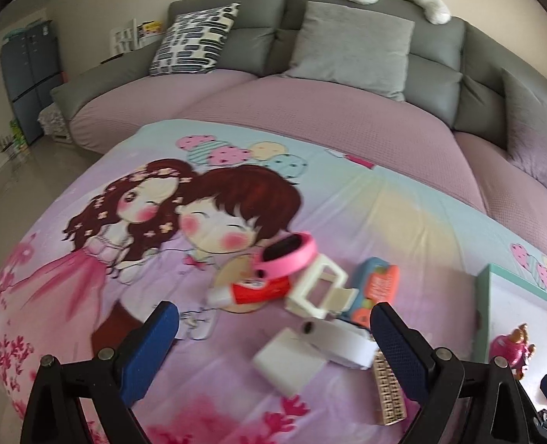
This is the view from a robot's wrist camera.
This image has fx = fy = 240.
[request] Which is the more distant of the point at [394, 119] and the point at [90, 219]?
[reply] The point at [394, 119]
[request] quick check: the point at [248, 135] or the point at [112, 253] closer to cam?
[reply] The point at [112, 253]
[request] I need to know which is nearer the camera, the point at [419, 95] or the point at [471, 246].
[reply] The point at [471, 246]
[request] depth from camera for the point at [371, 374]
In cm, please.
[reply] 15.5 centimetres
